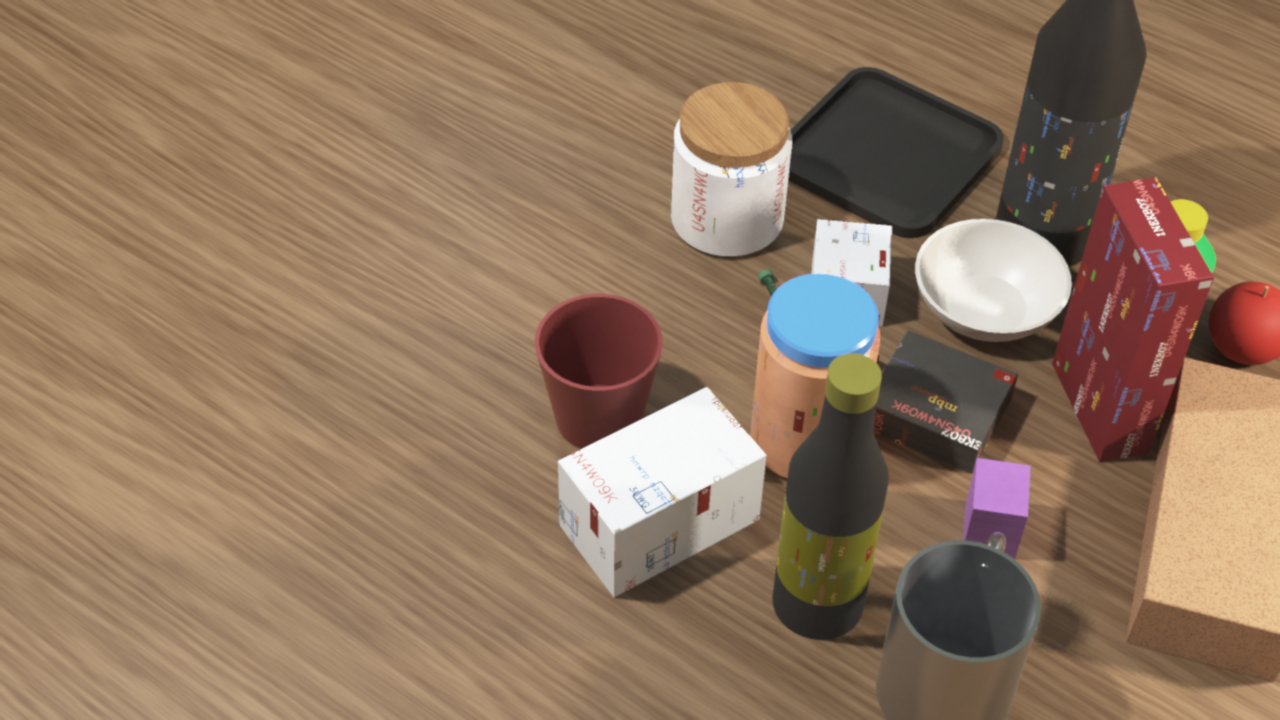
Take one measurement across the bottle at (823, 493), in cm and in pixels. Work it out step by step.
True size: about 5.8 cm
Opposite edges: (786, 487), (883, 505)
Size in pixels = sqrt((883 - 786)^2 + (505 - 487)^2) = 99 px
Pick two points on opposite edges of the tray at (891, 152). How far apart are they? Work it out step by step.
True size: about 14.8 cm
Opposite edges: (809, 111), (966, 190)
Size in pixels = sqrt((966 - 809)^2 + (190 - 111)^2) = 176 px
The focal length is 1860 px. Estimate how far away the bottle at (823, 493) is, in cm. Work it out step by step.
Depth = focal length * true size / size in pixels = 1860 * 5.8 / 99 = 109.0 cm
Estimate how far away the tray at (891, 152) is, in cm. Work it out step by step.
Depth = focal length * true size / size in pixels = 1860 * 14.8 / 176 = 156.4 cm
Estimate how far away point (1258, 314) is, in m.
1.312
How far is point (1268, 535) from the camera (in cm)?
118.9
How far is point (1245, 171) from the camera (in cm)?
148.3
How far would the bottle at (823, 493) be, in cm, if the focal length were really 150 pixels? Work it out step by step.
Depth = focal length * true size / size in pixels = 150 * 5.8 / 99 = 8.8 cm
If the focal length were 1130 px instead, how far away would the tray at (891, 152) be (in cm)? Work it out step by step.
Depth = focal length * true size / size in pixels = 1130 * 14.8 / 176 = 95.0 cm
